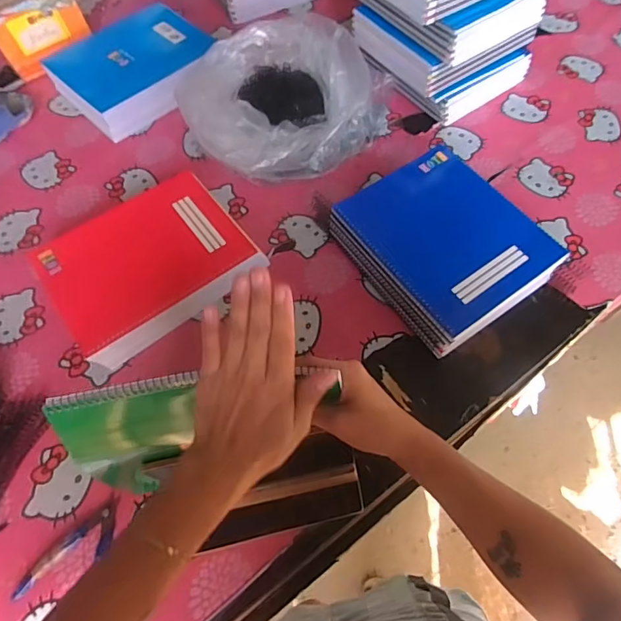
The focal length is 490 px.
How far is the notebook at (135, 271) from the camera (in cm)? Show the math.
Opposite edges: (63, 325), (228, 212)
Real size ≈ 28.2 cm
Apparent size = √((228 - 63)² + (325 - 212)²) = 200 px
Depth = focal length · real size / apparent size = 490 · 28.2 / 200 = 69.1 cm
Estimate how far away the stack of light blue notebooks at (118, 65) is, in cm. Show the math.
Opposite edges: (73, 107), (209, 34)
Real size ≈ 27.8 cm
Apparent size = √((209 - 73)² + (107 - 34)²) = 154 px
Depth = focal length · real size / apparent size = 490 · 27.8 / 154 = 88.5 cm
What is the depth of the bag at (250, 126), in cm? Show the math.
Opposite edges: (201, 149), (360, 49)
Real size ≈ 30.7 cm
Apparent size = √((360 - 201)² + (149 - 49)²) = 188 px
Depth = focal length · real size / apparent size = 490 · 30.7 / 188 = 80.0 cm
